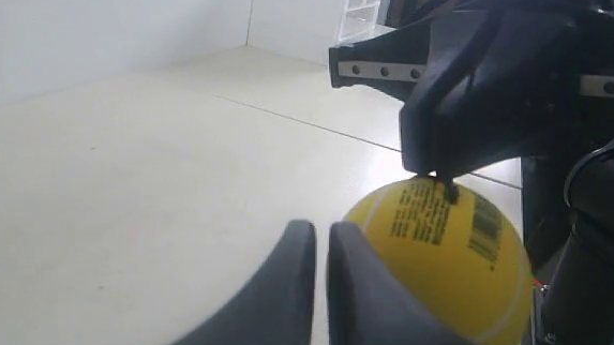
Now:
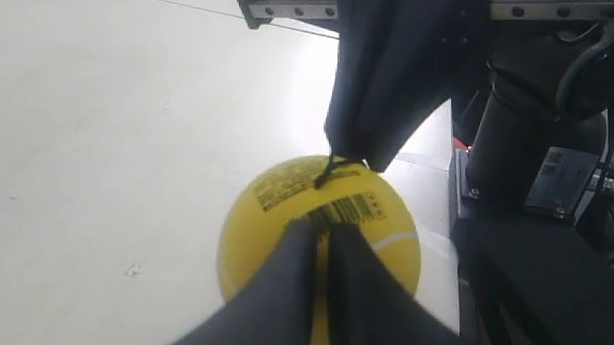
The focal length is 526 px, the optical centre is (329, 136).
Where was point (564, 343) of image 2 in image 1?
out of view
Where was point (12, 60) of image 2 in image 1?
[113, 152]
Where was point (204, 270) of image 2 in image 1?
out of view
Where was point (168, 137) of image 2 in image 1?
[244, 240]
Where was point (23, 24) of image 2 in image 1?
[126, 118]
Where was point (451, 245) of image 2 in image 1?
out of view
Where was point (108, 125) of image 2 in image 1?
[191, 223]
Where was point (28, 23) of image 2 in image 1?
[130, 118]
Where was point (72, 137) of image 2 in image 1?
[158, 232]
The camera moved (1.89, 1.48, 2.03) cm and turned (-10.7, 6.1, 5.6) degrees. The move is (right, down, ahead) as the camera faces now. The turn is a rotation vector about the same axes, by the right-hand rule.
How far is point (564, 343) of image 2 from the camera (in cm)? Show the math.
Match in image 1: out of view, so can't triangulate
Depth ≈ 34.9 cm
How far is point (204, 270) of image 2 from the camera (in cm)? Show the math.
Match in image 1: out of view, so can't triangulate
Depth ≈ 36.9 cm
